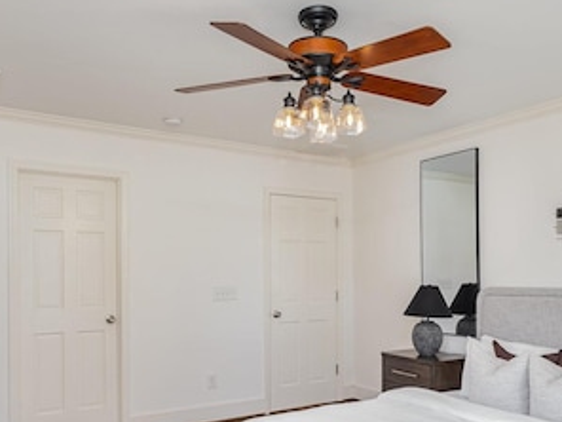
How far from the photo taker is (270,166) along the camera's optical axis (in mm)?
5546

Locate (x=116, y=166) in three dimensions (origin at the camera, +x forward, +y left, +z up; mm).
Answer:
(4855, 1301, 332)

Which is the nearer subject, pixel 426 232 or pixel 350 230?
pixel 426 232

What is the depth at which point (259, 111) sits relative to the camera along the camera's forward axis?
14.3ft

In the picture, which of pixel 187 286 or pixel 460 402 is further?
pixel 187 286

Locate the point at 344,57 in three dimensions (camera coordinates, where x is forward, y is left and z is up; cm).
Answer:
(244, -27, 61)

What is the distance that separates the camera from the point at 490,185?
172 inches

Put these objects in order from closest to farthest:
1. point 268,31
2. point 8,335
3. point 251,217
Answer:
point 268,31, point 8,335, point 251,217

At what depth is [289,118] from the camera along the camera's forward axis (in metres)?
2.56

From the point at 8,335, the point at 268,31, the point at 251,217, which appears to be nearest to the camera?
the point at 268,31

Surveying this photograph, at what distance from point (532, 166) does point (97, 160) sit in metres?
3.33

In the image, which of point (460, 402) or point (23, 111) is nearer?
point (460, 402)

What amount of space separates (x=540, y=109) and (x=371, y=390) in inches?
119

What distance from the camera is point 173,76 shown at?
12.1ft

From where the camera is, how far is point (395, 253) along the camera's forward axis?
210 inches

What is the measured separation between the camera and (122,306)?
186 inches

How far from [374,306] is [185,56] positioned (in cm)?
317

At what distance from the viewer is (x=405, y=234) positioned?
206 inches

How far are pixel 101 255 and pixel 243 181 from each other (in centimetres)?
141

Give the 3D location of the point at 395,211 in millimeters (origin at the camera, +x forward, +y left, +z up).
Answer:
(5348, -1091, -21)

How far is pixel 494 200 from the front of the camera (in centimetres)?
432

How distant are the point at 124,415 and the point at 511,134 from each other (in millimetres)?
3753

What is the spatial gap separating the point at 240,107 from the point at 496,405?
2654mm
